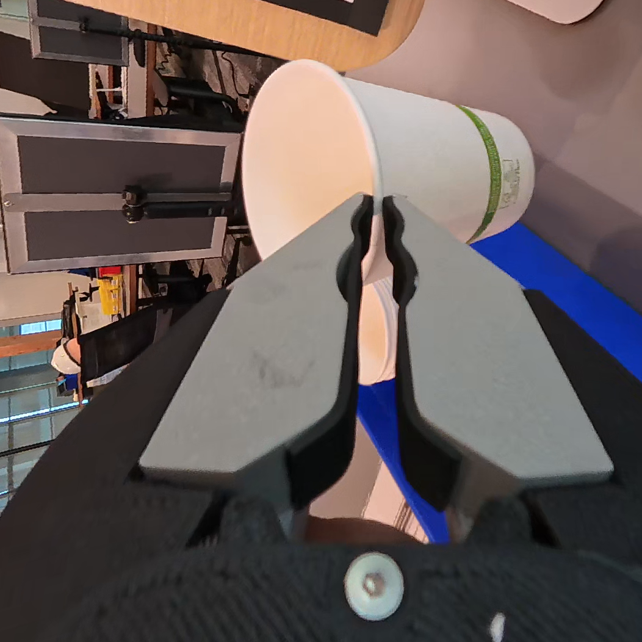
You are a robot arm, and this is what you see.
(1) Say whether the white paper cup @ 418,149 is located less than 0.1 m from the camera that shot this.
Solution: no
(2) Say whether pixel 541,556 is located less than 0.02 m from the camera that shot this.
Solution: no
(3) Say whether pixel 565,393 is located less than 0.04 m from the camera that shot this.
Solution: no
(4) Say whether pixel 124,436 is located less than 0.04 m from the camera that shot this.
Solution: no
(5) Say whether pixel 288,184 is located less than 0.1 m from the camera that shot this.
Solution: no
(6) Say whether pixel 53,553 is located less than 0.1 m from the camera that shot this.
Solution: yes
